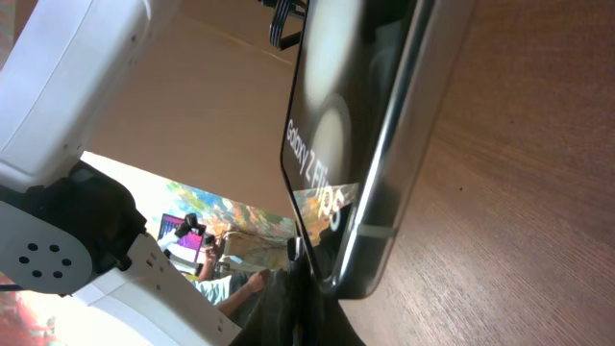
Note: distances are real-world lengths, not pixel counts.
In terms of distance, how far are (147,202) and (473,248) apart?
8.914 ft

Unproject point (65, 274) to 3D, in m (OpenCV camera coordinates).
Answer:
(-0.182, 0.078, 0.235)

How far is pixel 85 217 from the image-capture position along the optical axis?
0.785ft

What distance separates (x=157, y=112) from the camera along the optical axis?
0.772 meters

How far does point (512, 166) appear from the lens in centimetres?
28.8

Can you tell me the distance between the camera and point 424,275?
351 millimetres

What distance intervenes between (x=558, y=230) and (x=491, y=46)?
235mm

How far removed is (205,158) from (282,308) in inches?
31.63

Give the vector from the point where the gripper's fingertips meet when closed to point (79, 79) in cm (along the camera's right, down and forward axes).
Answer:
(-14.8, -9.6, 10.8)

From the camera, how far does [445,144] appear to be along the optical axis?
1.270 feet

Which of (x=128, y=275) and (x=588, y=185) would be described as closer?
(x=588, y=185)

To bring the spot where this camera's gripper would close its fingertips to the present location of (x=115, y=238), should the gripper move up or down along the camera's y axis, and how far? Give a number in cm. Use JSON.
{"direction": "down", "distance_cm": 2.1}

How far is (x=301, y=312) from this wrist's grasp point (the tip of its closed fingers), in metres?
0.020

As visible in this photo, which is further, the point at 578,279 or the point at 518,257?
the point at 518,257

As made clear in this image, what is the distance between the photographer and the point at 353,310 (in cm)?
46.6

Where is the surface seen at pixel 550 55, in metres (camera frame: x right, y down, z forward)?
(0.228, -0.109, 0.288)

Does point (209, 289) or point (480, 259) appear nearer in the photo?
point (480, 259)

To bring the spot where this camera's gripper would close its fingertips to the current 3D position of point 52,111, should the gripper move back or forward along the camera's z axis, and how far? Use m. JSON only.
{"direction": "forward", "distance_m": 0.113}

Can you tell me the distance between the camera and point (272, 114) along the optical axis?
0.817 meters

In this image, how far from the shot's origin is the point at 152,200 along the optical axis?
101.77 inches

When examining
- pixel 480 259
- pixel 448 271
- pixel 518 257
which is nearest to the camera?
pixel 518 257

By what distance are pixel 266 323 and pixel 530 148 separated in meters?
0.305

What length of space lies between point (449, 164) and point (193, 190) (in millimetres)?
2528

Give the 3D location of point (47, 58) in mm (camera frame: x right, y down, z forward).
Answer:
(-164, -73, 197)

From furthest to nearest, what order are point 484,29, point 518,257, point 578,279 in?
point 484,29
point 518,257
point 578,279

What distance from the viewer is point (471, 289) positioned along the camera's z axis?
28.8 cm

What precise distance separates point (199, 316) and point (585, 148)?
1.192ft
